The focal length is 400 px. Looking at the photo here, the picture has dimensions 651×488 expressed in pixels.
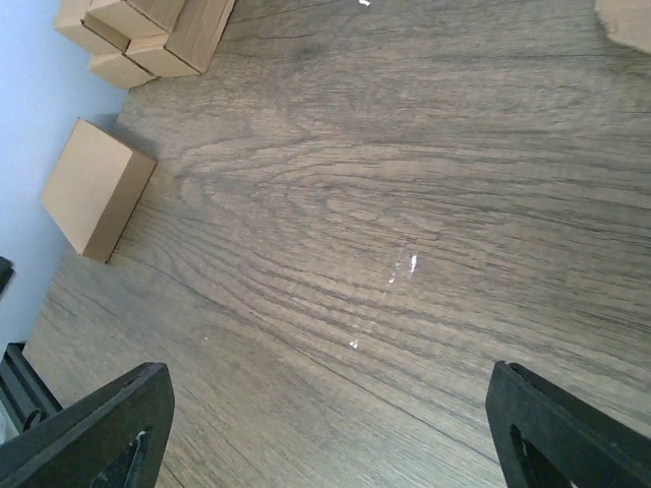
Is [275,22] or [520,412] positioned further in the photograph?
[275,22]

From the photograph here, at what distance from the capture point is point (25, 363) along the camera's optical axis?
1.720 feet

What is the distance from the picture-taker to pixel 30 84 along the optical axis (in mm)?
527

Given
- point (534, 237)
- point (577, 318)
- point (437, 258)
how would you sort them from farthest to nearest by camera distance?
point (437, 258) > point (534, 237) > point (577, 318)

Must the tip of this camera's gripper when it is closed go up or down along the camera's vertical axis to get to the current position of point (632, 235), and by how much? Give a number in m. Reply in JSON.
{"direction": "up", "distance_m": 0.038}

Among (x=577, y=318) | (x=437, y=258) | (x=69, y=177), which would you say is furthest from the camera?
(x=69, y=177)

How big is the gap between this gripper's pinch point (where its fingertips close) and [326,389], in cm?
17.3

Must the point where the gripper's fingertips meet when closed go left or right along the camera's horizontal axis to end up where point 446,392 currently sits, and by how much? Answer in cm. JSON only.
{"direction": "right", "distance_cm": 6.5}

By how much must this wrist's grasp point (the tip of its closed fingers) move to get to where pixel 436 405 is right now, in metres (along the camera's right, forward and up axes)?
(0.060, 0.120, -0.054)

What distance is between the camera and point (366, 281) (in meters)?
0.26

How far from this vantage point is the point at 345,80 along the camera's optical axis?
1.054 ft

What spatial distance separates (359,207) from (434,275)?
0.07 metres

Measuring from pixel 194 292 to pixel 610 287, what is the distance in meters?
0.31

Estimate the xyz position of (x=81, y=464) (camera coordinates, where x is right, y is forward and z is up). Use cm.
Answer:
(-3.9, 6.4, -3.6)

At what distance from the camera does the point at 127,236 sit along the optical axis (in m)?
0.46

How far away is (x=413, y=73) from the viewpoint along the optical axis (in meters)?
0.28

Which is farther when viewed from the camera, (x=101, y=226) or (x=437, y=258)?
(x=101, y=226)

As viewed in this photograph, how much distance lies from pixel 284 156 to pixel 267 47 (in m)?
0.14

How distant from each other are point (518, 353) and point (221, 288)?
23.4 cm

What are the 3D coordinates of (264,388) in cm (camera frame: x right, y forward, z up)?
(-4.2, 28.5, -10.4)

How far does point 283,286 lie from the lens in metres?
0.30

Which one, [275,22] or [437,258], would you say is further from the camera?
[275,22]

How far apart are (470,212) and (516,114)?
0.212 ft

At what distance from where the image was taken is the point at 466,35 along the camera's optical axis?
26.7 cm

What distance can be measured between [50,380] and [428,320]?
471 mm

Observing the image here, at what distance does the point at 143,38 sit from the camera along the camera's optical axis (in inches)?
17.67

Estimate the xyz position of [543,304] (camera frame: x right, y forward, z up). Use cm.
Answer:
(11.1, 19.9, -3.1)
